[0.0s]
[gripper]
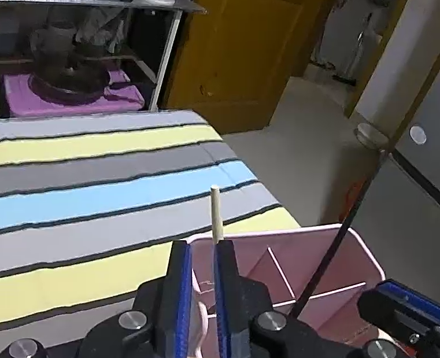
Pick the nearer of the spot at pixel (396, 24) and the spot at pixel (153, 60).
The spot at pixel (153, 60).
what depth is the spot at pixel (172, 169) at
1.6 feet.
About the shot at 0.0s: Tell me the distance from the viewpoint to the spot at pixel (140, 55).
4.9 feet.
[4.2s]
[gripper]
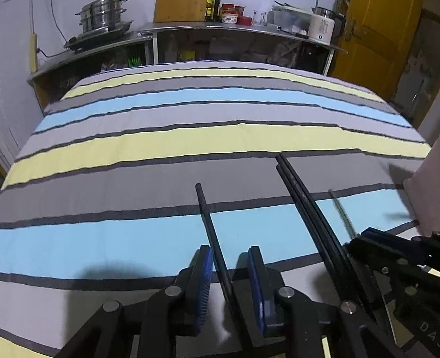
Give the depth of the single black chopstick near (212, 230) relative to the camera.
0.4 feet.
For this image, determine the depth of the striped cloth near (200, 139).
0.6 feet.
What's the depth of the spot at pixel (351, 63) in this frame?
3.5 feet.
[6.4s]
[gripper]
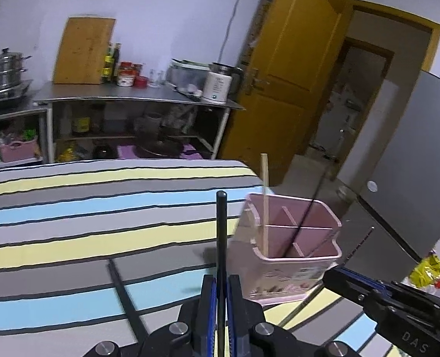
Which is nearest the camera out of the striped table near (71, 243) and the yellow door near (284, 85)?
The striped table.
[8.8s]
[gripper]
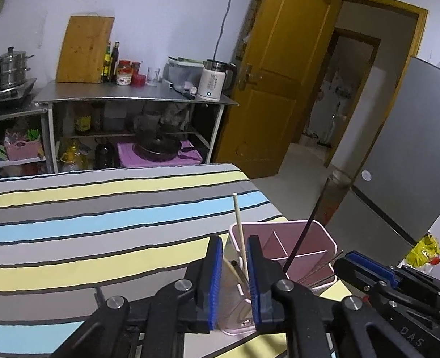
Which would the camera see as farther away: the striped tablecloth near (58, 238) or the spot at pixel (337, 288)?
The spot at pixel (337, 288).
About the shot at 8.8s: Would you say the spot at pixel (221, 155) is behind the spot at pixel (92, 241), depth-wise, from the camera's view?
Yes.
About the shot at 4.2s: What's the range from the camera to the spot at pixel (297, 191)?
0.5 feet.
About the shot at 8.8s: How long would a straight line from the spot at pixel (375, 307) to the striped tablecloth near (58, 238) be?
1.5 feet.
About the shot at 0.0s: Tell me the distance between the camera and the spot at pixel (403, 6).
7.6 feet.
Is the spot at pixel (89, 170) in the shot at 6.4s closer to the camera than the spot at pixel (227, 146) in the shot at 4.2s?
No.
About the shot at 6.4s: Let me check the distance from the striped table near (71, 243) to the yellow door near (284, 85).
5.5 feet.
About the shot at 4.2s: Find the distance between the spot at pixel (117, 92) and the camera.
0.9 feet.
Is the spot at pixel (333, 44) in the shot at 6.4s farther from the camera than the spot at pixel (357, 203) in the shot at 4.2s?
Yes.
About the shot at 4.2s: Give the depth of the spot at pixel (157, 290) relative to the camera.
0.3 feet.
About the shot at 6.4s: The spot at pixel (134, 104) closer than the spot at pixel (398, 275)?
No.
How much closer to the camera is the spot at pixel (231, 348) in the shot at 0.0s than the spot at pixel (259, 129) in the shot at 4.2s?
0.5 feet.
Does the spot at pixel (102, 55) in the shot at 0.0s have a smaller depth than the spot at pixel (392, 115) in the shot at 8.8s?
No.
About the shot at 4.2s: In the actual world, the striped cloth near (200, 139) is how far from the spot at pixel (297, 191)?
0.3 feet.
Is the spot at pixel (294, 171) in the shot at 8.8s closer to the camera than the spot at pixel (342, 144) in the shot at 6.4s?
Yes.
